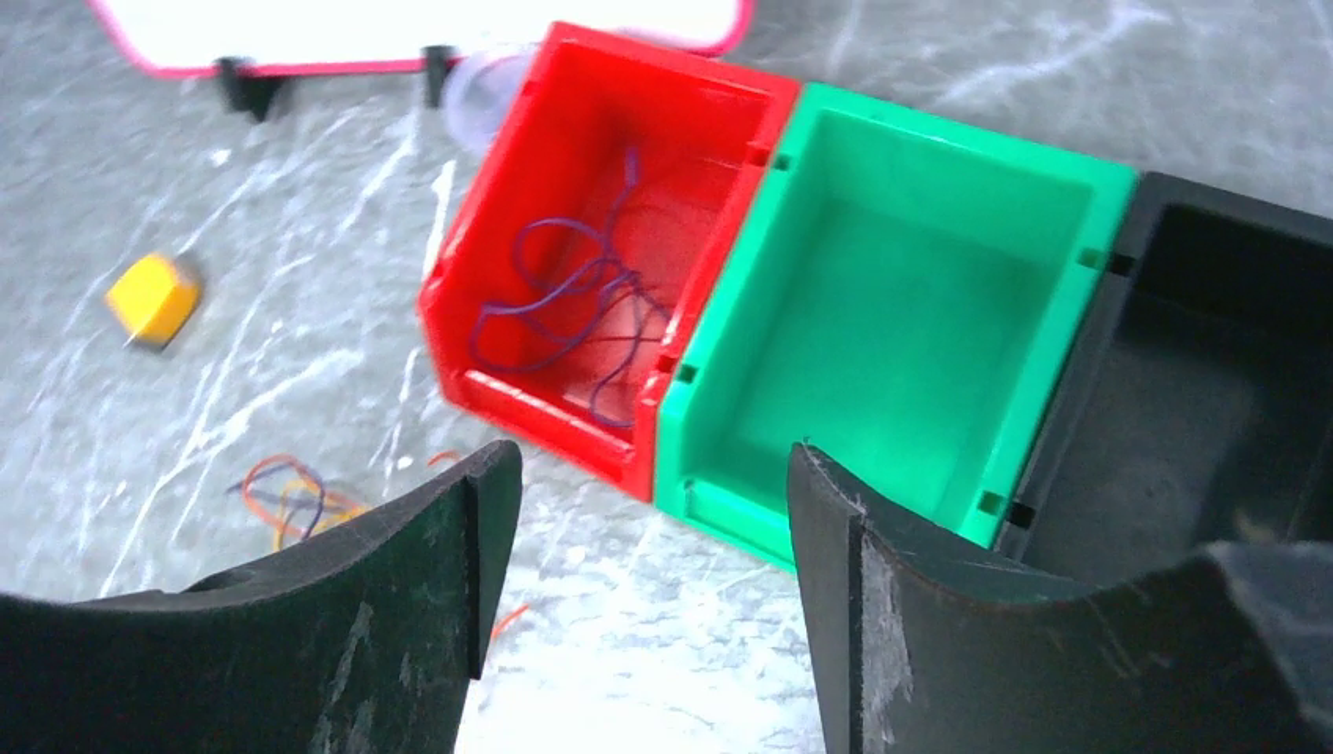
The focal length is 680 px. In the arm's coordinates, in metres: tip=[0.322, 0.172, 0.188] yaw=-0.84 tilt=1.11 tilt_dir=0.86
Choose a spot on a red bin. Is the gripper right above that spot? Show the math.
Red bin: at (635, 250)
Spot straight below the gripper: (752, 492)
Offset right in the picture ≈ -0.064 m
Offset up in the picture ≈ 0.126 m
Picture right, in the arm's axes = (cos(yaw), sin(yaw)) = (cos(-0.84), sin(-0.84)) = (0.667, -0.745)
Picture up, in the arm's axes = (-sin(yaw), cos(yaw)) = (0.745, 0.667)
Move = offset right · picture right + offset up · picture up = -0.064 · (0.667, -0.745) + 0.126 · (0.745, 0.667) = (0.051, 0.132) m
Goal = tip + move = (0.322, 0.172) + (0.051, 0.132) = (0.373, 0.304) m
Distance to move = √(0.051² + 0.132²) = 0.142 m
Lined up (within 0.02 m)? 0.142 ≥ 0.02, so no
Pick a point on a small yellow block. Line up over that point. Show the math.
Small yellow block: at (154, 291)
Spot straight below the gripper: (752, 492)
Offset right in the picture ≈ -0.370 m
Offset up in the picture ≈ 0.128 m
Picture right, in the arm's axes = (cos(yaw), sin(yaw)) = (cos(-0.84), sin(-0.84)) = (0.667, -0.745)
Picture up, in the arm's axes = (-sin(yaw), cos(yaw)) = (0.745, 0.667)
Move = offset right · picture right + offset up · picture up = -0.370 · (0.667, -0.745) + 0.128 · (0.745, 0.667) = (-0.151, 0.361) m
Goal = tip + move = (0.322, 0.172) + (-0.151, 0.361) = (0.171, 0.533) m
Distance to move = √((-0.151)² + 0.361²) = 0.391 m
Lined up to begin with (within 0.02 m)? 0.391 ≥ 0.02, so no
